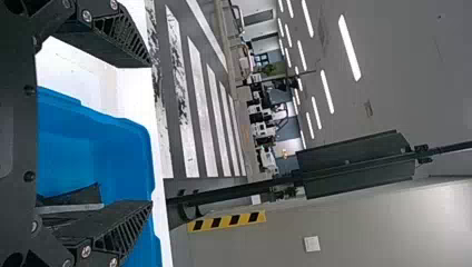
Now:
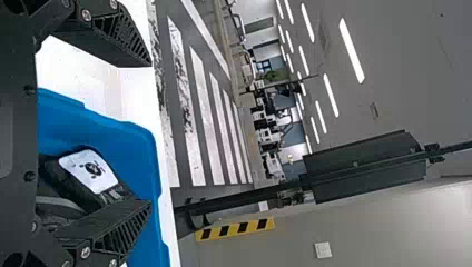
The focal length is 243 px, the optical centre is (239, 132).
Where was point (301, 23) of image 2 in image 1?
[300, 18]
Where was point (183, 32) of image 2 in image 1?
[181, 23]
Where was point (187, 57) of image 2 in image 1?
[184, 48]
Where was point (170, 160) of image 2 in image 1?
[164, 152]
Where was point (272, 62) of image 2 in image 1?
[270, 56]
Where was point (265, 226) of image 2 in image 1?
[256, 219]
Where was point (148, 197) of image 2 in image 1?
[142, 192]
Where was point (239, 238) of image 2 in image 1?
[231, 230]
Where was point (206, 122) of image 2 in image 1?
[202, 115]
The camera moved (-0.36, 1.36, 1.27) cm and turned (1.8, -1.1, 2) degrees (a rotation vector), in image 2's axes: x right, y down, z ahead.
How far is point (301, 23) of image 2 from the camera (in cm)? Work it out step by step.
Same point in image 1: (300, 18)
Lens distortion: small
Corrected for the turn = (300, 18) rotated by (-1.8, 1.1, -2) degrees = (300, 25)
Disparity in y = 25 - 23 = 2 px, too small to triangulate
Estimated depth ~ 668.8 cm
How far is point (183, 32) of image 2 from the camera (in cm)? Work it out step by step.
Same point in image 1: (181, 23)
Lens distortion: small
Corrected for the turn = (181, 23) rotated by (-1.8, 1.1, -2) degrees = (183, 34)
Disparity in y = 34 - 32 = 2 px, too small to triangulate
Estimated depth ~ 364.4 cm
